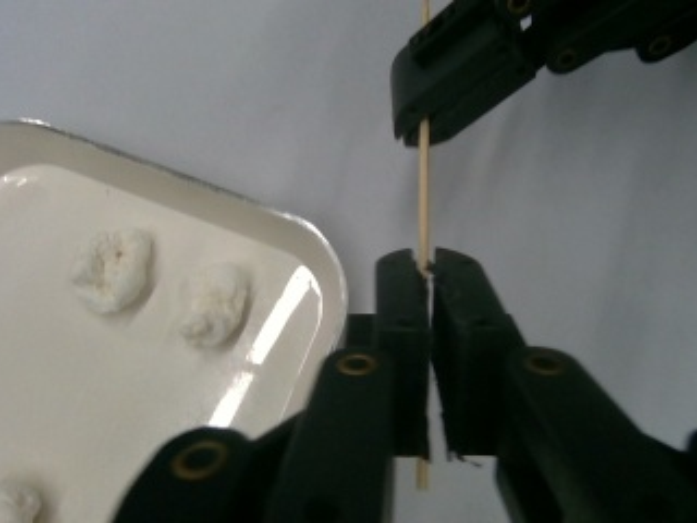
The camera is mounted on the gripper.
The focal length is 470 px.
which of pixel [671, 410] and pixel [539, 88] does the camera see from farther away Pixel [539, 88].
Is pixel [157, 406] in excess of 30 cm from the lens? No.
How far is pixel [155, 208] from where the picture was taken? 17.5 cm.
